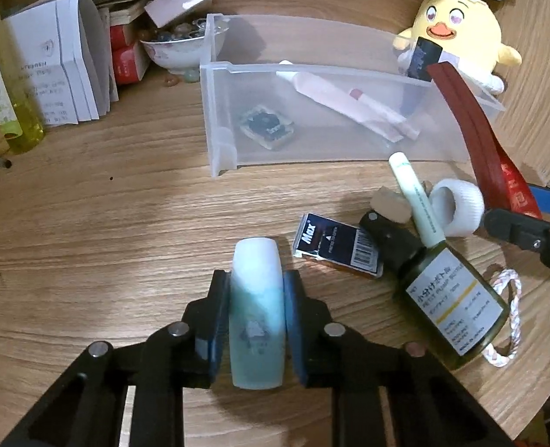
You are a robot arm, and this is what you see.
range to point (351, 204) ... 0.171 m.
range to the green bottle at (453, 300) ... 0.090 m.
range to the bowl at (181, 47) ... 0.221 m.
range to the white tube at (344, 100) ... 0.145 m.
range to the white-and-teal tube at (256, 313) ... 0.107 m.
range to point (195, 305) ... 0.093 m.
